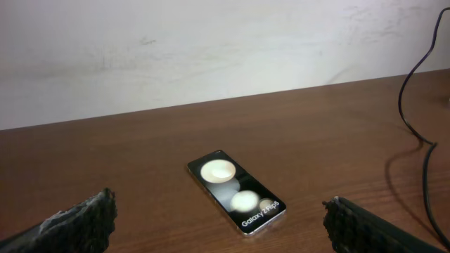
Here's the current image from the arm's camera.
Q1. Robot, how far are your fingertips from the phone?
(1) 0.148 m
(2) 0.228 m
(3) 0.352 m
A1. 2

